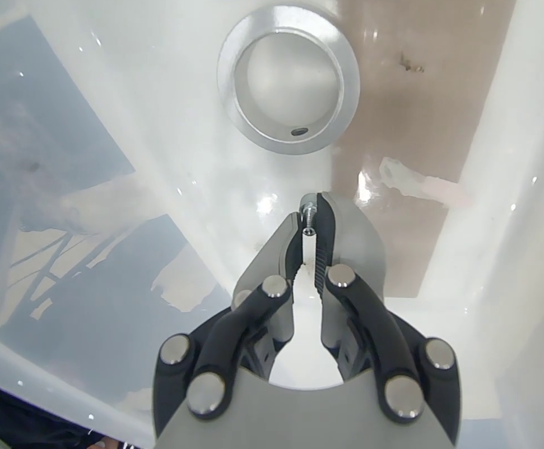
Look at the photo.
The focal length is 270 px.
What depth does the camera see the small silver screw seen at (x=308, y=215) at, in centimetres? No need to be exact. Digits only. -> 13
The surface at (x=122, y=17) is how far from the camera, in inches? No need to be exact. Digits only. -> 4
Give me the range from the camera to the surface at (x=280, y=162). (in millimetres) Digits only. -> 125
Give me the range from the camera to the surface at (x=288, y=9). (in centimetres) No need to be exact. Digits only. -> 8
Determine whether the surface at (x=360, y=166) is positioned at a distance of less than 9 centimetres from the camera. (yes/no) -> No.
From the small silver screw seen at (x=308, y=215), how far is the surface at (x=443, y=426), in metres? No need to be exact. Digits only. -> 0.09
